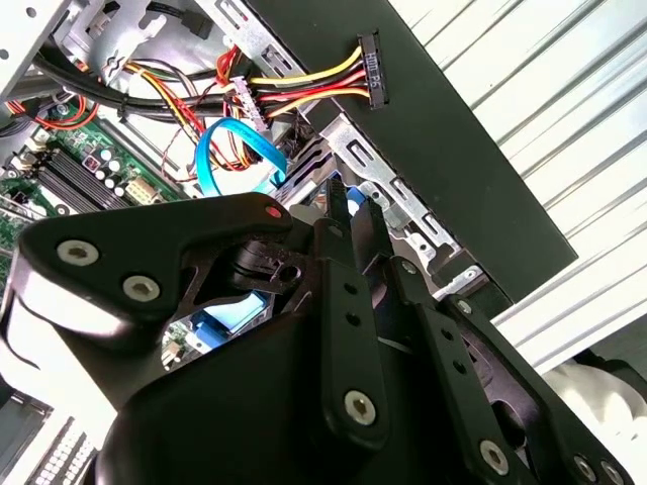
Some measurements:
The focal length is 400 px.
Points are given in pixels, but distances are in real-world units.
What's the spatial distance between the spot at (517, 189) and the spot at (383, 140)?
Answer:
6.0 centimeters
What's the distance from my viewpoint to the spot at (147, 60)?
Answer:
27.7 centimeters
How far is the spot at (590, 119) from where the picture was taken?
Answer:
32.6 centimeters
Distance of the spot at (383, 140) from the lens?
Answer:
15.6 centimeters
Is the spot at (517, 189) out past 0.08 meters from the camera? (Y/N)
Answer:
Y
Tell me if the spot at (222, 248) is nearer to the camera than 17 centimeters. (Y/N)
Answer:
Y
